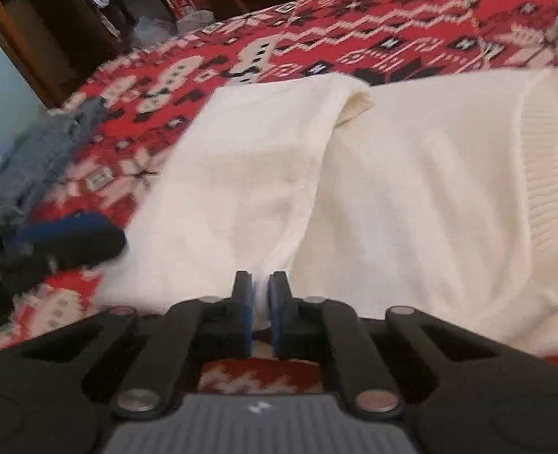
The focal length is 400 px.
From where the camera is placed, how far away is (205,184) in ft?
0.672

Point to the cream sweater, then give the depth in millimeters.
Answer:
(437,196), 203 millimeters

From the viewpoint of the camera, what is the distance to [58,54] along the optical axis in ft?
7.353

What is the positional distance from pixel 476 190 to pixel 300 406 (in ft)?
0.571

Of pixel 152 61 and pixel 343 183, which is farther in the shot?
pixel 152 61

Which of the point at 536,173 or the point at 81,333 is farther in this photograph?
the point at 536,173

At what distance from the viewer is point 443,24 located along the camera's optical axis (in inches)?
13.15

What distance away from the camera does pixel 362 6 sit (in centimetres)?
42.7

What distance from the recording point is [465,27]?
318mm

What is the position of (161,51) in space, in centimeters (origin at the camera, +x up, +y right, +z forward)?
(28.5, -19.1, 60.0)

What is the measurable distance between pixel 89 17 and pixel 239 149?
2.173m

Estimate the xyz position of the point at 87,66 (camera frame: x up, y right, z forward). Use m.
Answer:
(0.974, -1.185, 2.176)

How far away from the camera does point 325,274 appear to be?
19.9 cm

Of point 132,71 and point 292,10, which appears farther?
point 132,71

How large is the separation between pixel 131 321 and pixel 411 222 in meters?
0.157

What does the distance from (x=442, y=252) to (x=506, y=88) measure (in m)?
0.122

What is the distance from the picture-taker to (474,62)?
280 mm

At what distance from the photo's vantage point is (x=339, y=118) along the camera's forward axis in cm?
25.1
